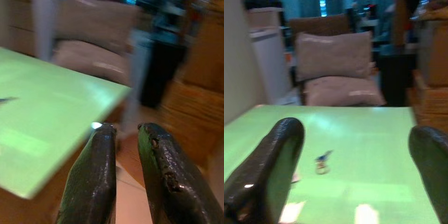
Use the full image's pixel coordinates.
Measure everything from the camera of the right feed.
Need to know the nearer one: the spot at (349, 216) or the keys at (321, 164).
the spot at (349, 216)
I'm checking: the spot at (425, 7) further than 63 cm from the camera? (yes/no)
yes
